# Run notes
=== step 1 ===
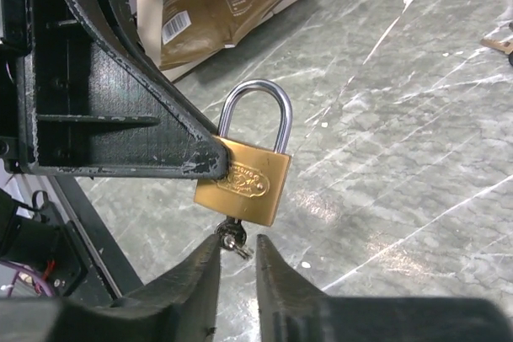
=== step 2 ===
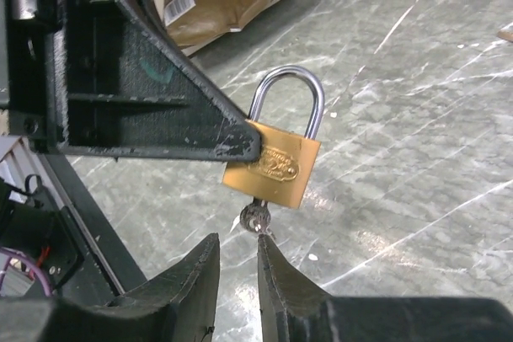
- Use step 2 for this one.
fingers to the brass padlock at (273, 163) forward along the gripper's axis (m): 0.019
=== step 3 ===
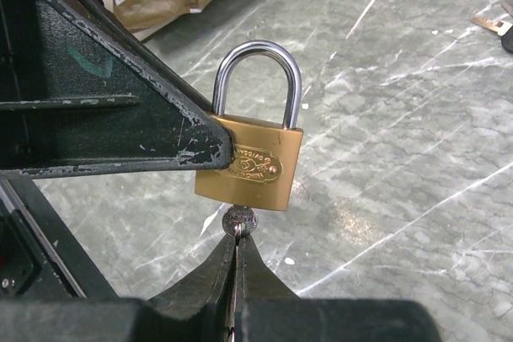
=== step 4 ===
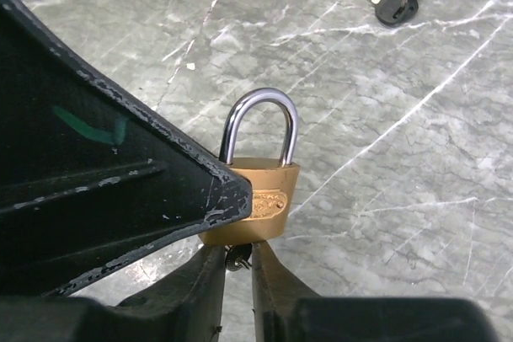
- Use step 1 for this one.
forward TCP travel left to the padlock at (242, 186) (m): 0.010
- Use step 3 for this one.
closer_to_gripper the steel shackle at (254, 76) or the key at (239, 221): key
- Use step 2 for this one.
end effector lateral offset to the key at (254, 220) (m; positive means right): 0.007
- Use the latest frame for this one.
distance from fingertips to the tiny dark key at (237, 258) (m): 0.013
